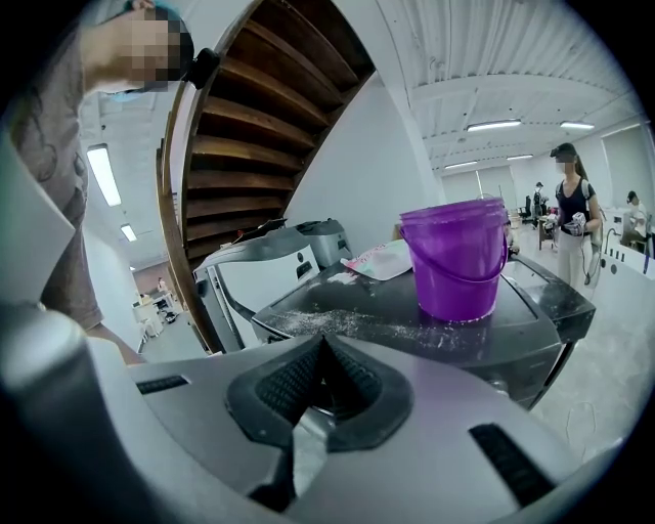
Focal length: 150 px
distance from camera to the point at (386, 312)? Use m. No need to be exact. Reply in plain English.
The range from the camera to the point at (386, 312) is 0.26 m.

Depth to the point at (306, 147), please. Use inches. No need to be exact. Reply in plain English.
The range from the camera to the point at (306, 147) is 55 in.

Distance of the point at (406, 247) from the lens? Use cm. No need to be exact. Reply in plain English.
The range from the camera to the point at (406, 247) is 41 cm.

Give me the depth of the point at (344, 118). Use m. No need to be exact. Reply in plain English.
In this image, the depth of the point at (344, 118) is roughly 1.21 m.

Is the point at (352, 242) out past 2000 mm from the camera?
Nope.

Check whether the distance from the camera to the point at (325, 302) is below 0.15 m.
Nope.

